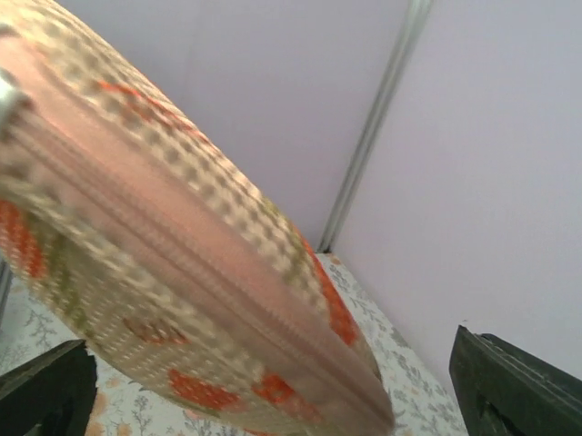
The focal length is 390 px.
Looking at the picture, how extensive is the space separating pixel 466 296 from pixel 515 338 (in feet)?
0.329

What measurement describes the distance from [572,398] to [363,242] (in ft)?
2.937

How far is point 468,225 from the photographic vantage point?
2.280 ft

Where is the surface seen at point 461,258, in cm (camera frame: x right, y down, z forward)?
(30.2, 7.2, 70.5)

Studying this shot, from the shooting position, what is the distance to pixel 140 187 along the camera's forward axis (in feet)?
0.236

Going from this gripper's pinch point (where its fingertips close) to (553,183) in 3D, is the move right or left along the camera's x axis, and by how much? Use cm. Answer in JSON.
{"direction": "right", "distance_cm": 37.9}

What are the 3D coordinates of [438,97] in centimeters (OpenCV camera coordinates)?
(28.3, -23.2, 76.3)

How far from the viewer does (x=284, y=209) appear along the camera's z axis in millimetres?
967

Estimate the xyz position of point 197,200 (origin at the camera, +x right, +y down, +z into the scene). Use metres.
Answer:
(-0.019, -0.004, 0.078)

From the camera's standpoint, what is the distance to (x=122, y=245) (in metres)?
0.071

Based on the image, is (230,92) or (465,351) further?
(230,92)

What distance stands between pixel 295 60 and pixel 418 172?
1.098ft

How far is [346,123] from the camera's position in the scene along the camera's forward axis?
902 mm

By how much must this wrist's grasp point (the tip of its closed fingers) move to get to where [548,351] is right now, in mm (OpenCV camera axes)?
(371, 157, 474)

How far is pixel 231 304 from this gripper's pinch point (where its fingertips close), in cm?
2.6

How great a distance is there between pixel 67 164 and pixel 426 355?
0.808 m

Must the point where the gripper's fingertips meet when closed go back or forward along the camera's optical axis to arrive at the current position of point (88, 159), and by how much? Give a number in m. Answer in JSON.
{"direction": "back", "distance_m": 0.027}

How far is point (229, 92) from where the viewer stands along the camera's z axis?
0.762m

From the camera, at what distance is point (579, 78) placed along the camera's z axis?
0.551 m

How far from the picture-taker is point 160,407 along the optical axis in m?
0.513

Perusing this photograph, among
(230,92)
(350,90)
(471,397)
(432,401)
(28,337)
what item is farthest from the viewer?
(350,90)

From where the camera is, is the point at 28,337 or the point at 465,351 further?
the point at 28,337

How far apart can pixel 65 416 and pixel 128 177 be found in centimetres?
5.6

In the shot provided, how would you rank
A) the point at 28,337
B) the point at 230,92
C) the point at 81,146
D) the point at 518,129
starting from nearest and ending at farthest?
the point at 81,146, the point at 28,337, the point at 518,129, the point at 230,92

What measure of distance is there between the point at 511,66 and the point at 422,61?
0.204 m

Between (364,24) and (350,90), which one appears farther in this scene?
(350,90)

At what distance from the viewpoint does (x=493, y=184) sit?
0.657m
